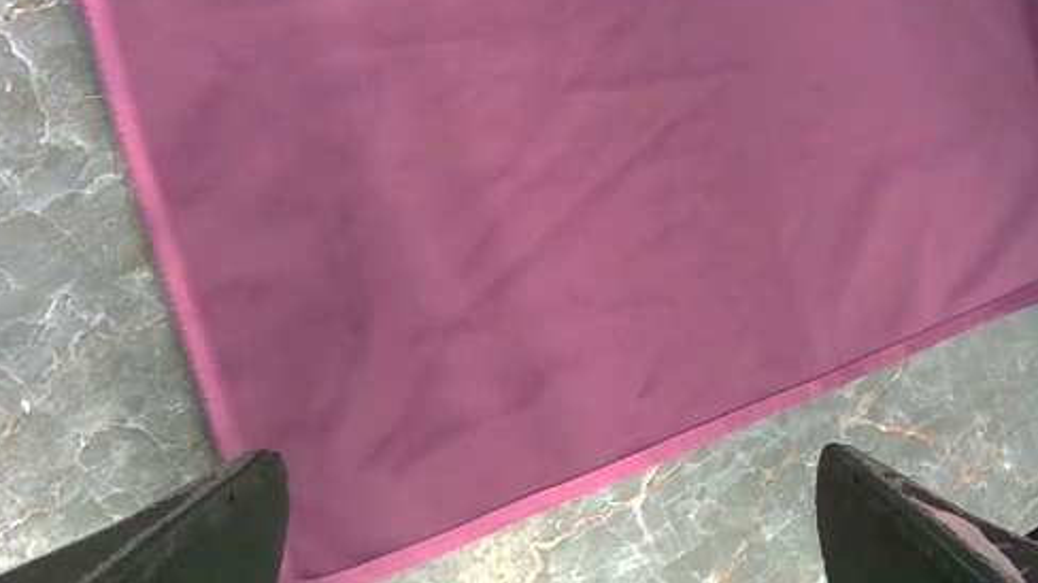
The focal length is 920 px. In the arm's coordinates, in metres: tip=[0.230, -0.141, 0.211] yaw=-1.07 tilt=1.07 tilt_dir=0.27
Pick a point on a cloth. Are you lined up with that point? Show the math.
Cloth: at (598, 160)
Spot straight below the gripper: (339, 474)
Error right in the picture ≈ 0.104 m
Error up in the picture ≈ 0.132 m
Picture right, in the arm's axes = (cos(yaw), sin(yaw)) = (cos(-1.07), sin(-1.07)) = (0.480, -0.877)
Picture up, in the arm's axes = (-sin(yaw), cos(yaw)) = (0.877, 0.480)
Move = error right × picture right + error up × picture up = 0.104 × (0.480, -0.877) + 0.132 × (0.877, 0.480) = (0.166, -0.028) m
Goal = tip + move = (0.230, -0.141) + (0.166, -0.028) = (0.396, -0.169) m
Length of the move = √(0.166² + (-0.028)²) = 0.168 m
Lined up (within 0.02 m)? 0.168 ≥ 0.02, so no
